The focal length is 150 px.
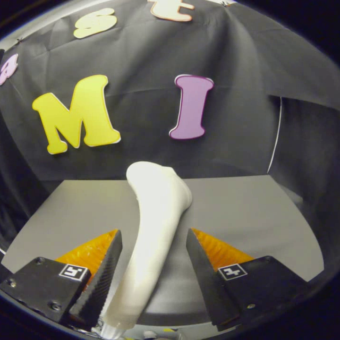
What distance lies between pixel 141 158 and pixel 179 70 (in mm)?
407

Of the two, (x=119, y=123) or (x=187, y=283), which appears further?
(x=119, y=123)

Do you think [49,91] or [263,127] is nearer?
[49,91]

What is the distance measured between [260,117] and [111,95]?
0.565 meters

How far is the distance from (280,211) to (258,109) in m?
0.474

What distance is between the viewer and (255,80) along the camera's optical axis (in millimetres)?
431

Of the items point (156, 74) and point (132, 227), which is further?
point (156, 74)

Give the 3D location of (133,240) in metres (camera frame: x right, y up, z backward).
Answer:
(-0.050, -0.116, -0.195)

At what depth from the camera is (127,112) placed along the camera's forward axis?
485mm

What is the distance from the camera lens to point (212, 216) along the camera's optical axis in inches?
9.31

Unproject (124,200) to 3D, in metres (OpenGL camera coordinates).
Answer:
(-0.085, -0.066, -0.277)

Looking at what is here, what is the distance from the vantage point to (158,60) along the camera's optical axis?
1.311 feet

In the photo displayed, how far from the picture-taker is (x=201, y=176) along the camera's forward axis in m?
0.676

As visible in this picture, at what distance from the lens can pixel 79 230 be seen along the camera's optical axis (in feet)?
0.669

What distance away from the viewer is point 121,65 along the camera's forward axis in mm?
390

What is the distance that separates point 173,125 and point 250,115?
31.2cm

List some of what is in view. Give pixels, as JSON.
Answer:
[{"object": "garment steamer", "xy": [152, 226]}]

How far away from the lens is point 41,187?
10.58 inches
